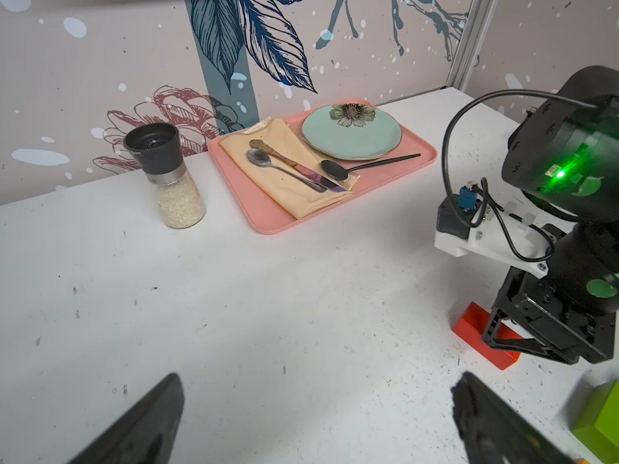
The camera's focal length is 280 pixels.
For a straight-on approach to the green brick, shift the end effector 0.258 metres to the right and 0.167 metres down.
